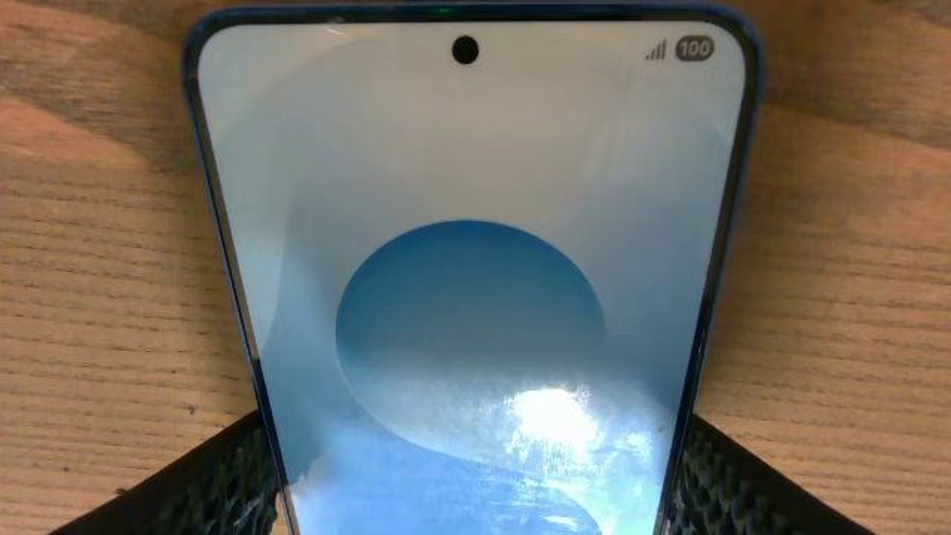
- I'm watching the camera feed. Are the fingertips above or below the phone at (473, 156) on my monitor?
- below
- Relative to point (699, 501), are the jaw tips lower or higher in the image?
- higher
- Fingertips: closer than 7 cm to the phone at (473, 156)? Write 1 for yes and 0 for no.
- 1
